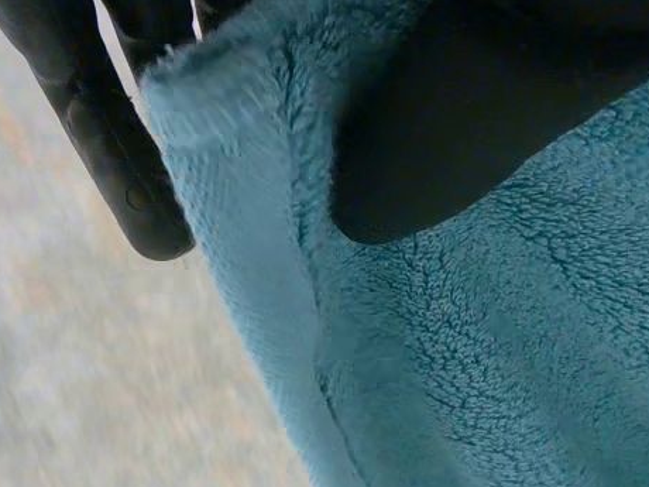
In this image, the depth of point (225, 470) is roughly 566 millimetres.
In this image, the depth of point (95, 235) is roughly 585 millimetres.
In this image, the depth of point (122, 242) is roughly 588 millimetres.
